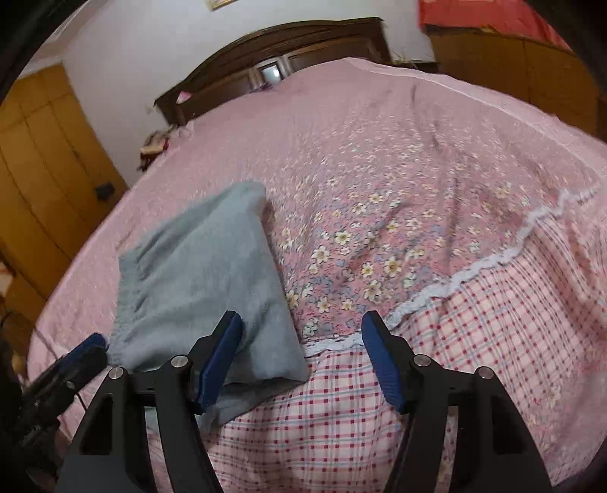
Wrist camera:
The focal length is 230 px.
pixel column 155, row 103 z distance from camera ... 1.6 metres.
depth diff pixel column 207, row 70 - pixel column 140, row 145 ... -0.4 metres.
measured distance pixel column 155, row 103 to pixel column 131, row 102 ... 0.3 metres.
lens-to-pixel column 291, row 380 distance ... 0.1 metres.
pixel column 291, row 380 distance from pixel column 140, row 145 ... 2.8 metres.
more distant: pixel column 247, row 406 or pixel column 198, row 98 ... Pixel column 198, row 98.
